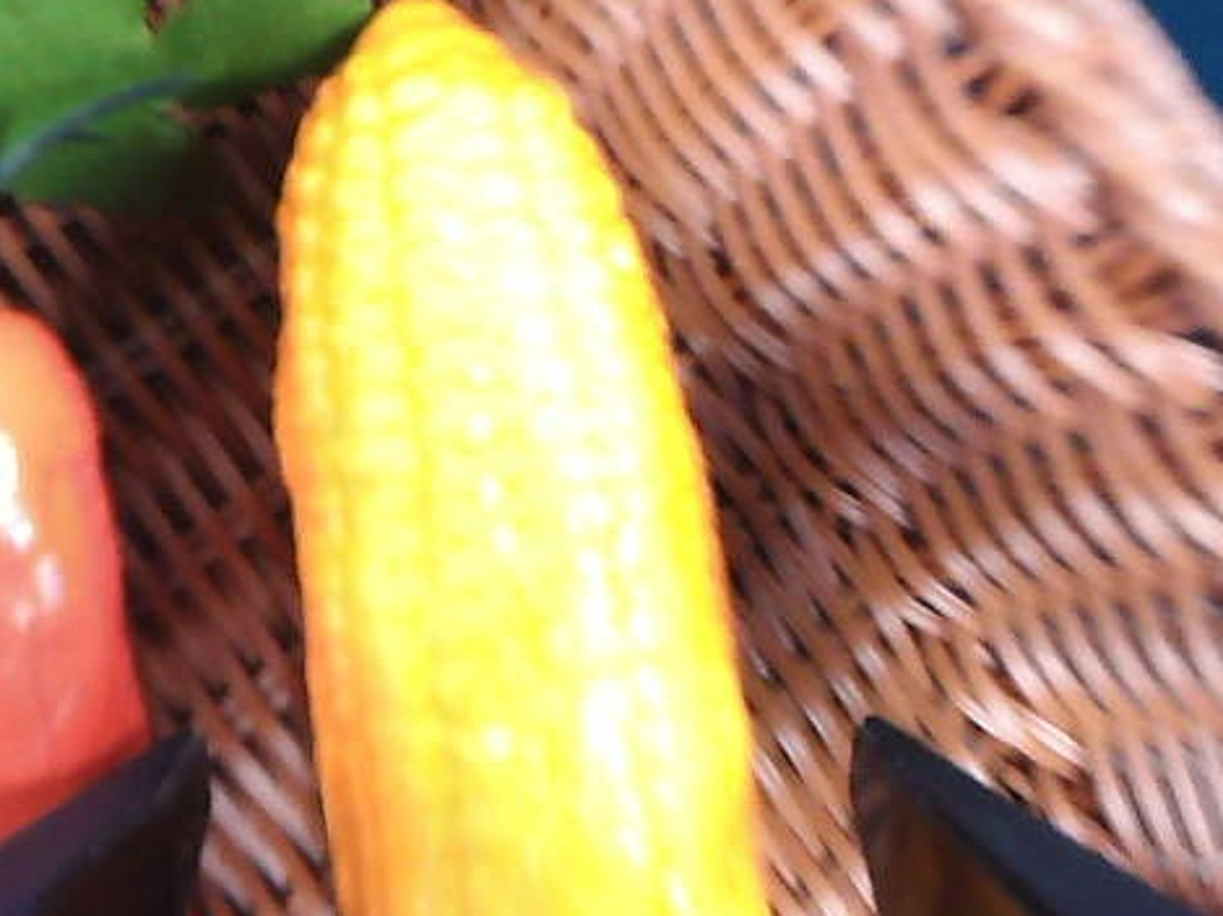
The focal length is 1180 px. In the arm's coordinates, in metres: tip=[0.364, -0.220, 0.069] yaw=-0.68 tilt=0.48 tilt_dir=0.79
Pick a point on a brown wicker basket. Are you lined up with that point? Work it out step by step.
Brown wicker basket: pixel (1010, 326)
Going straight down, the gripper lands at: (544, 756)
Gap right in the image ≈ 0.053 m
Gap up in the image ≈ 0.046 m
Image right, in the arm's axes = (cos(yaw), sin(yaw)) = (cos(-0.68), sin(-0.68)) = (0.778, -0.629)
Image up, in the arm's axes = (-sin(yaw), cos(yaw)) = (0.629, 0.778)
Move = gap right × image right + gap up × image up = 0.053 × (0.778, -0.629) + 0.046 × (0.629, 0.778) = (0.070, 0.002) m
New position = tip + move = (0.364, -0.220) + (0.070, 0.002) = (0.434, -0.218) m
Distance to move = √(0.070² + 0.002²) = 0.070 m
Lined up (within 0.02 m)? 0.070 ≥ 0.02, so no
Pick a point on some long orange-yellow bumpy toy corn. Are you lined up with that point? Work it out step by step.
Long orange-yellow bumpy toy corn: pixel (529, 716)
Going straight down, the gripper lands at: (544, 756)
Gap right in the image ≈ -0.002 m
Gap up in the image ≈ 0.005 m
Image right, in the arm's axes = (cos(yaw), sin(yaw)) = (cos(-0.68), sin(-0.68)) = (0.778, -0.629)
Image up, in the arm's axes = (-sin(yaw), cos(yaw)) = (0.629, 0.778)
Move = gap right × image right + gap up × image up = -0.002 × (0.778, -0.629) + 0.005 × (0.629, 0.778) = (0.002, 0.005) m
New position = tip + move = (0.364, -0.220) + (0.002, 0.005) = (0.366, -0.215) m
Distance to move = √(0.002² + 0.005²) = 0.005 m
Lined up (within 0.02 m)? 0.005 < 0.02, so yes
